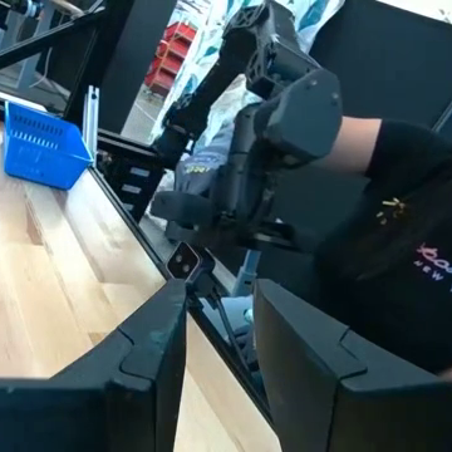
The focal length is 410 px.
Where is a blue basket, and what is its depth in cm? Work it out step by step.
Pixel: (47, 156)
Edge pixels: (4, 136), (92, 162)
Apparent span = sqrt((92 - 4)^2 + (162 - 136)^2) = 92 px
Actual span ≈ 11.3 cm
Distance = focal length * actual span / apparent span = 410 * 11.3 / 92 = 50.4 cm
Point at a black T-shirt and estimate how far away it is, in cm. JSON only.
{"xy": [437, 293], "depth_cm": 50.3}
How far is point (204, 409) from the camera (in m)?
0.339
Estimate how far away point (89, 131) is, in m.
0.702
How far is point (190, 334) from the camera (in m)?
0.421
